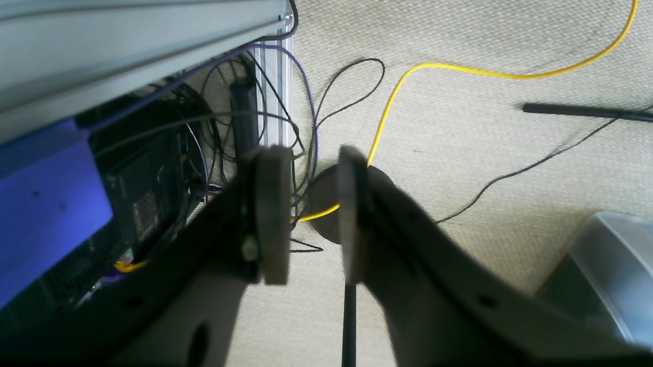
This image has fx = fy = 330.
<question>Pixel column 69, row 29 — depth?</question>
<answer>The camera is 13.5 centimetres from pixel column 69, row 29.</answer>
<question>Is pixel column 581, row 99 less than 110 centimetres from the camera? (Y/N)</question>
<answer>Y.</answer>
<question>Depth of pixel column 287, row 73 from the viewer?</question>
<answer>Maybe 61.2 centimetres.</answer>
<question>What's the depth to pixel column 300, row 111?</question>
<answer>It's roughly 65.2 centimetres from the lens.</answer>
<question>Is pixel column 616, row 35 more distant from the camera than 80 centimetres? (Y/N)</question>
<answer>N.</answer>
